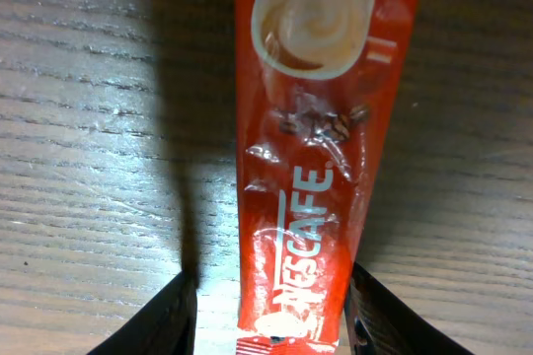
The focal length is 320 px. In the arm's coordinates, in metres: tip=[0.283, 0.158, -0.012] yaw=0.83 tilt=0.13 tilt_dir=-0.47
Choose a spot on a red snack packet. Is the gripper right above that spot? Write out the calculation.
Red snack packet: at (321, 47)
Where the gripper would land: (259, 293)
Error right in the image ≈ 0.010 m
Error up in the image ≈ 0.070 m
Image right, in the arm's axes = (cos(yaw), sin(yaw)) = (cos(0.83), sin(0.83)) = (0.675, 0.738)
Image up, in the arm's axes = (-sin(yaw), cos(yaw)) = (-0.738, 0.675)
Move = error right · image right + error up · image up = 0.010 · (0.675, 0.738) + 0.070 · (-0.738, 0.675) = (-0.045, 0.055) m
New position = tip + move = (0.283, 0.158) + (-0.045, 0.055) = (0.238, 0.213) m
Distance to move = √((-0.045)² + 0.055²) = 0.071 m
Lined up (within 0.02 m)? 0.071 ≥ 0.02, so no
